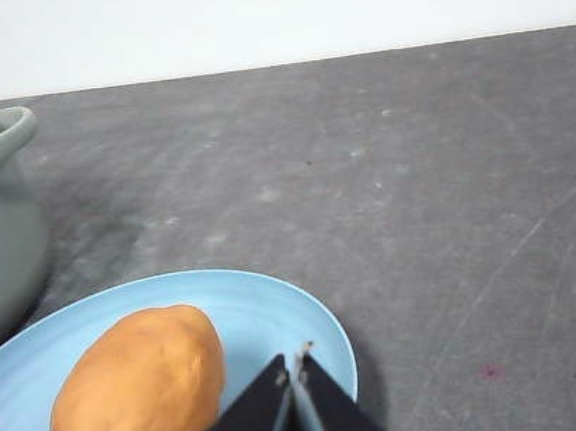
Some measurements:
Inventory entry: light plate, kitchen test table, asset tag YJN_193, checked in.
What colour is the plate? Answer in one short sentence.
The plate is light blue.
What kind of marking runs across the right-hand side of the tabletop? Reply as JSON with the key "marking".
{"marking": "pale scratch-like lines"}
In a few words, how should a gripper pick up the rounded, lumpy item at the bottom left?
Grip gently around its sides.
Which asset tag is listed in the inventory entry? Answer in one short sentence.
The asset tag is YJN_193.
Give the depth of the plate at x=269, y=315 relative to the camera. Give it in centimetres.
33.5
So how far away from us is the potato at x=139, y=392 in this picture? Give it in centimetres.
23.8
